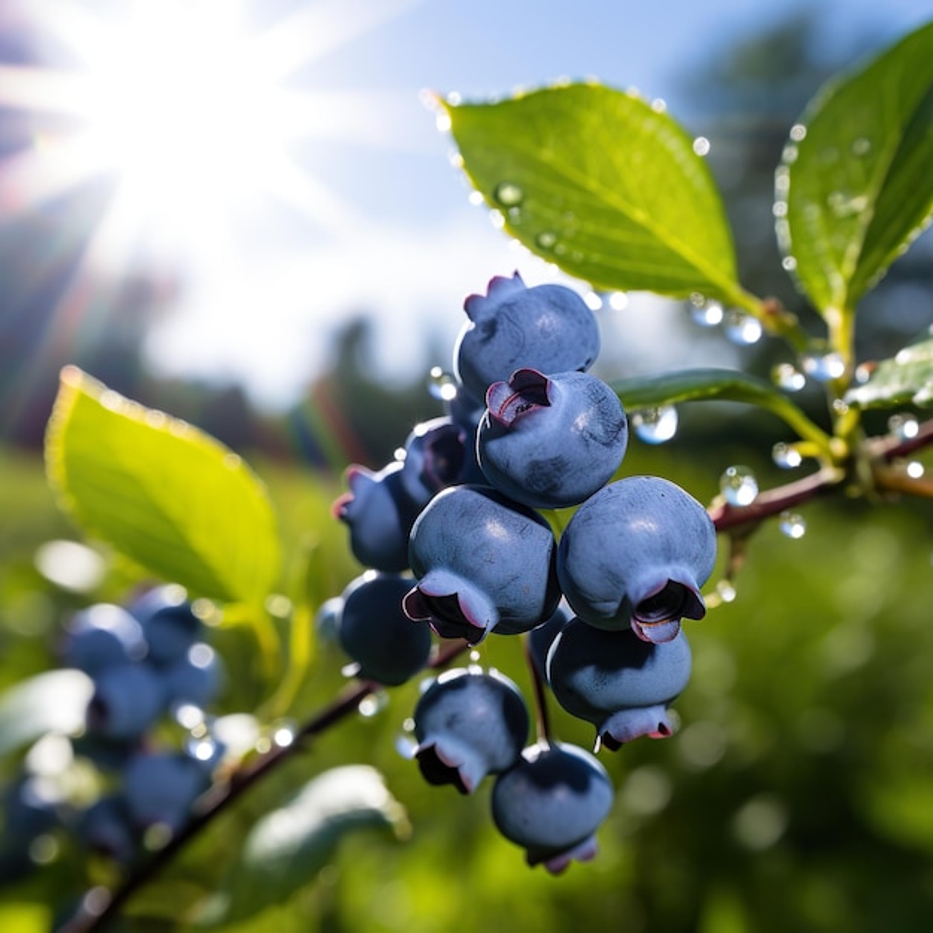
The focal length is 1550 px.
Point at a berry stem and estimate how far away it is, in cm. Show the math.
Position in the image: (538, 698)
Endpoints: (526, 638), (546, 744)
Span in the image = sqrt((546 - 526)**2 + (744 - 638)**2) = 108 px
Real span ~ 1.1 cm
Depth = focal length * real span / span in the image = 1550 * 1.1 / 108 = 15.8 cm
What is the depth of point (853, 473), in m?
0.175
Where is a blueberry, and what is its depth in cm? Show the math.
Position in the image: (638, 558)
Endpoints: (602, 628), (674, 483)
Span in the image = sqrt((674 - 602)**2 + (628 - 483)**2) = 162 px
Real span ~ 1.4 cm
Depth = focal length * real span / span in the image = 1550 * 1.4 / 162 = 13.4 cm
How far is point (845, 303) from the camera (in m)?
0.193
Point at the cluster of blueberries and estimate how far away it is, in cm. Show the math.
Position in the image: (525, 573)
Endpoints: (511, 277), (547, 868)
Span in the image = sqrt((547 - 511)**2 + (868 - 277)**2) = 592 px
Real span ~ 5.3 cm
Depth = focal length * real span / span in the image = 1550 * 5.3 / 592 = 13.9 cm
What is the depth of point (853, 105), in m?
0.187
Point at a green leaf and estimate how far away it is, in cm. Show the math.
Position in the image: (602, 190)
Endpoints: (447, 106), (742, 294)
Span in the image = sqrt((742 - 447)**2 + (294 - 106)**2) = 350 px
Real span ~ 3.9 cm
Depth = focal length * real span / span in the image = 1550 * 3.9 / 350 = 17.3 cm
